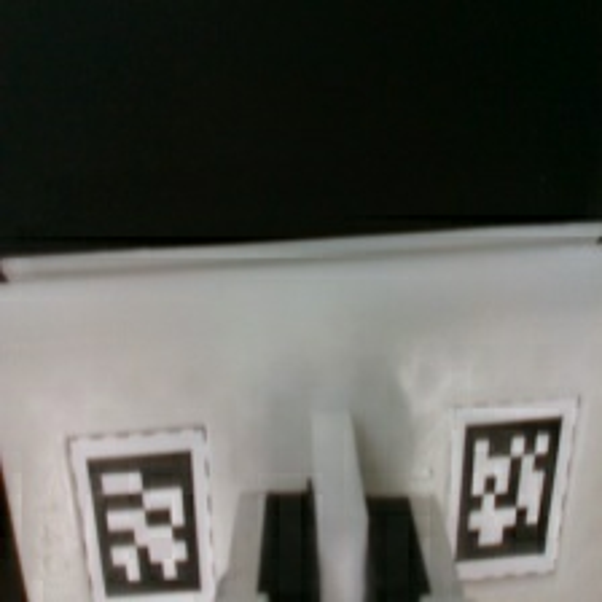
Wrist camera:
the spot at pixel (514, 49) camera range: 9cm
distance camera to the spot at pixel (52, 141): 9cm
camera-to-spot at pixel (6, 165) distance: 9cm
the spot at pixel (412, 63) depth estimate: 9cm
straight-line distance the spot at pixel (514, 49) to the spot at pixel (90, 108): 9cm
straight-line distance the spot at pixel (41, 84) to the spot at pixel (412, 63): 7cm
